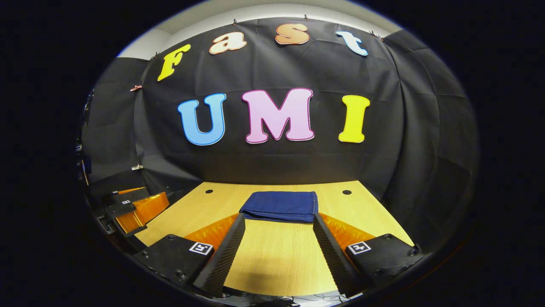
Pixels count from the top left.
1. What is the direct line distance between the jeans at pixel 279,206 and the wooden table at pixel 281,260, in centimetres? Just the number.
29.7
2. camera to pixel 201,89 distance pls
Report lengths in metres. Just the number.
0.594
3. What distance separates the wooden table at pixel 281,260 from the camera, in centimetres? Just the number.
30.8
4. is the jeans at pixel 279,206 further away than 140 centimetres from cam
nope
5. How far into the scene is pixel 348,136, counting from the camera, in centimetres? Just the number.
68.1
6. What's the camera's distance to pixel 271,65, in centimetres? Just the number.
55.8
